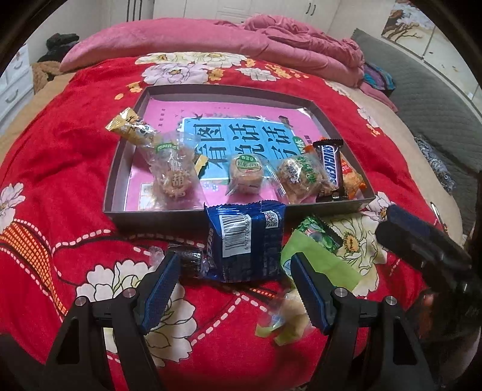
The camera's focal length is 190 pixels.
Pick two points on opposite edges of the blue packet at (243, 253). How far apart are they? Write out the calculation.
Physical span ≈ 5.9 cm
Endpoints: (242, 281), (245, 204)
Span in the image = √((245 − 242)² + (281 − 204)²) = 77 px
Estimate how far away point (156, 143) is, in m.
0.154
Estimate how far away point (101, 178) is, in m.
0.165
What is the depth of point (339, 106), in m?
0.375
